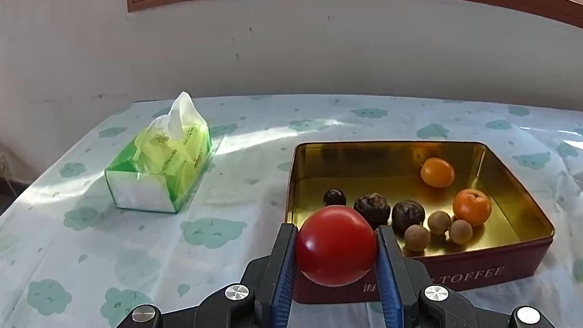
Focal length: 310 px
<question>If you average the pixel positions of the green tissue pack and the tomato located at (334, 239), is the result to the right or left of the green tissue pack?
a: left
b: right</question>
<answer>b: right</answer>
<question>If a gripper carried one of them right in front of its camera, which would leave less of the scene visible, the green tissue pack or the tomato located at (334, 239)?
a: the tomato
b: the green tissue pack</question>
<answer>b: the green tissue pack</answer>
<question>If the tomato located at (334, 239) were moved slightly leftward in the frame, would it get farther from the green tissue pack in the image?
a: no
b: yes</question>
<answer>a: no</answer>
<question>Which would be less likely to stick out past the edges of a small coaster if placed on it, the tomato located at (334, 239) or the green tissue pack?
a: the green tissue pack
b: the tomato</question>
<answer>b: the tomato</answer>
